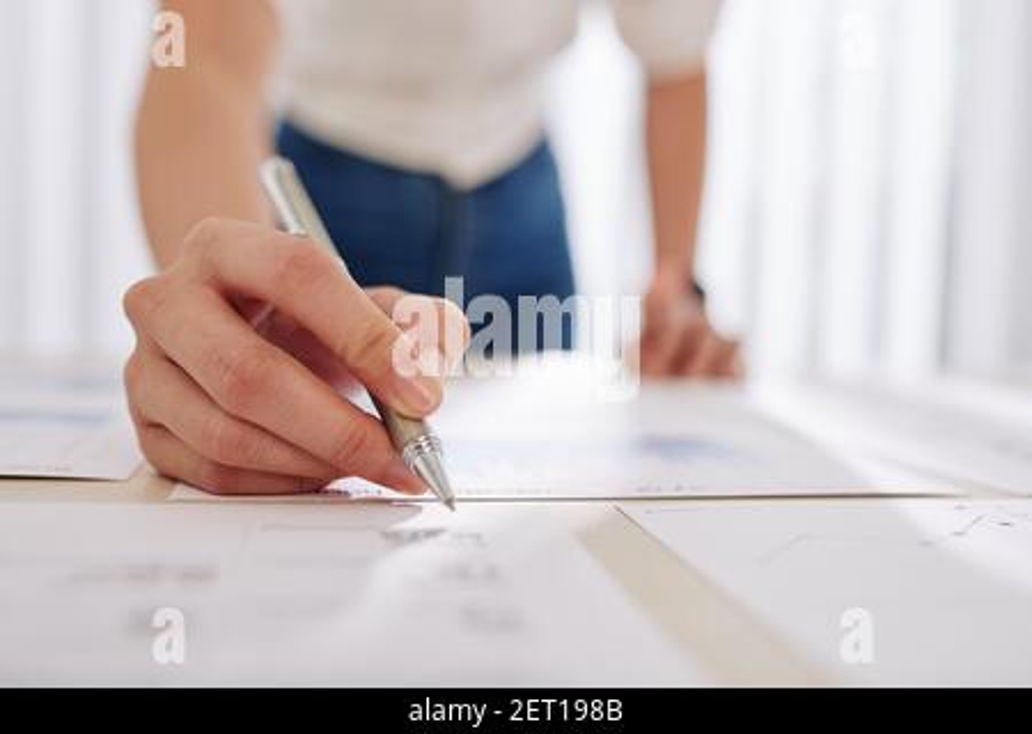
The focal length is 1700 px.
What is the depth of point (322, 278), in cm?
51.4
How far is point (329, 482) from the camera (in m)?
0.535
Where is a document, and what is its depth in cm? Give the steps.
Position in the image: (622, 443)
Edges: (175, 492), (925, 485)
Apparent size = √((925 − 175)² + (492 − 485)²) = 750 px
Physical size ≈ 28.3 cm
Distance = focal length × physical size ÷ apparent size = 1700 × 28.3 ÷ 750 = 64.1 cm
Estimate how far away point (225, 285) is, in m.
0.531
